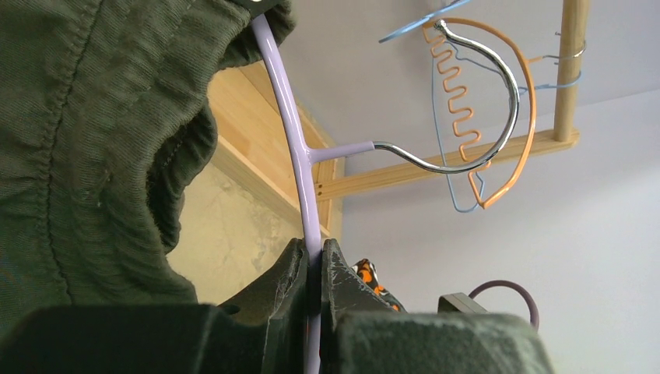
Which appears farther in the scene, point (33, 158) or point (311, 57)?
point (311, 57)

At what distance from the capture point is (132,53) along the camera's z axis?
101 millimetres

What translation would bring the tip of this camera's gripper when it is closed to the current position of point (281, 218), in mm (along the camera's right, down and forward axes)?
(-109, 36, 579)

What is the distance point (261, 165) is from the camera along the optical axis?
68.8 centimetres

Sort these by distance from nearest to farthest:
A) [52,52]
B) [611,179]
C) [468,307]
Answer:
[52,52]
[468,307]
[611,179]

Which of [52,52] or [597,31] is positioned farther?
[597,31]

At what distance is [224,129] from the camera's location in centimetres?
60.7

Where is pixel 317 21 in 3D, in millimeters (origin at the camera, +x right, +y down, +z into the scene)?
(-35, -342, 675)

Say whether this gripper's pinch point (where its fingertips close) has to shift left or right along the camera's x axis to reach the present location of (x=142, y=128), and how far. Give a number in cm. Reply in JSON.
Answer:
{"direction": "left", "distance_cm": 5.3}

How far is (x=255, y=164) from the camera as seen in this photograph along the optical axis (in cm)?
67.1

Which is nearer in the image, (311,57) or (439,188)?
(311,57)

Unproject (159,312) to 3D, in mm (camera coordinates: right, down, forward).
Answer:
(-17, 12, 33)

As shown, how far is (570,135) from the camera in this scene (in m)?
0.620

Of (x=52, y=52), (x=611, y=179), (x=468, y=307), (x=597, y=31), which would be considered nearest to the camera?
(x=52, y=52)

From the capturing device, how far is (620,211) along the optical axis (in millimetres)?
762

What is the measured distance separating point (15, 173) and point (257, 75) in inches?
24.60

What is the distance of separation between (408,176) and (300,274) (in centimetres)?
68.4

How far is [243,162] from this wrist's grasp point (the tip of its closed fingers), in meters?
0.448

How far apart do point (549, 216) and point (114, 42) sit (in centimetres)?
93.9

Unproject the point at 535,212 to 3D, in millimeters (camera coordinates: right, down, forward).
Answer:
(503, 55, 835)

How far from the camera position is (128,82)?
4.03 inches

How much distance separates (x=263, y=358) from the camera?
0.050 meters

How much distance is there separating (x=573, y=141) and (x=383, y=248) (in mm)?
530

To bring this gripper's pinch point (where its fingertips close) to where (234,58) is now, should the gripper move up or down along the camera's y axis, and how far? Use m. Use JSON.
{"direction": "up", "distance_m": 0.073}

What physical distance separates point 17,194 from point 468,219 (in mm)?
917

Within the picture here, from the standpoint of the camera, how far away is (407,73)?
782 mm

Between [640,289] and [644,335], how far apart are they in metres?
0.090
